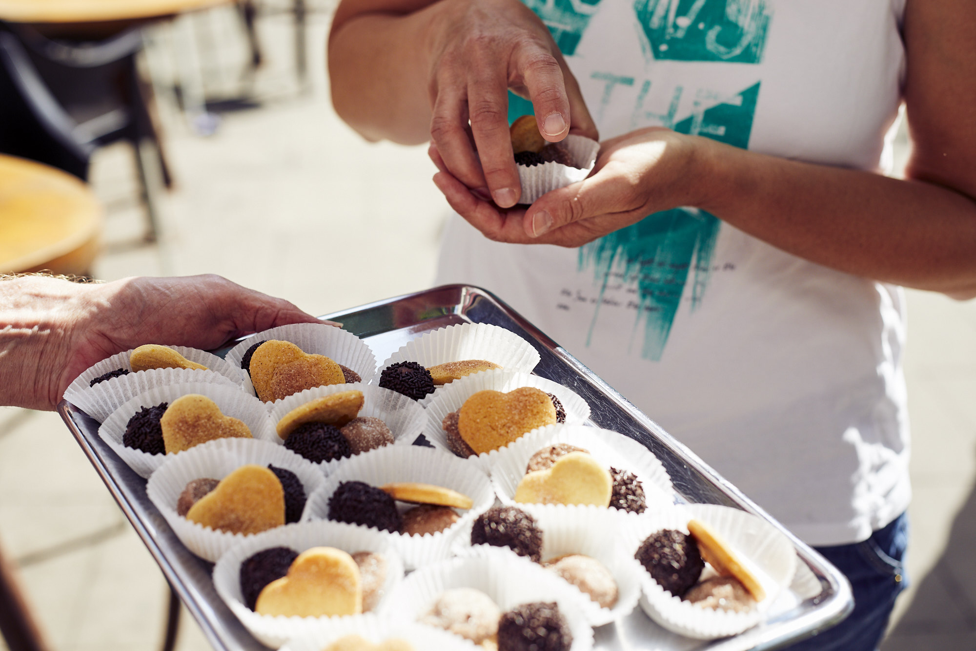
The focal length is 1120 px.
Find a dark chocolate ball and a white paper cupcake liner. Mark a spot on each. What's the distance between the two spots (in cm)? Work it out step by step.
Dark chocolate ball: pixel (508, 531), depth ~ 47.3 cm
White paper cupcake liner: pixel (578, 541), depth ~ 48.8 cm
Gap across the image ~ 3.1 cm
Depth gap = 48.8 - 47.3 = 1.5 cm
Distance = sqrt(gap across the image**2 + depth gap**2) = sqrt(3.1**2 + 1.5**2) = 3.4 cm
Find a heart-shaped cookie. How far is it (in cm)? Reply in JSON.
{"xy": [315, 586], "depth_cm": 44.3}
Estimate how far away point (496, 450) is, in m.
0.53
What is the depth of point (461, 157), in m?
0.60
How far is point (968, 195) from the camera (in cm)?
65.9
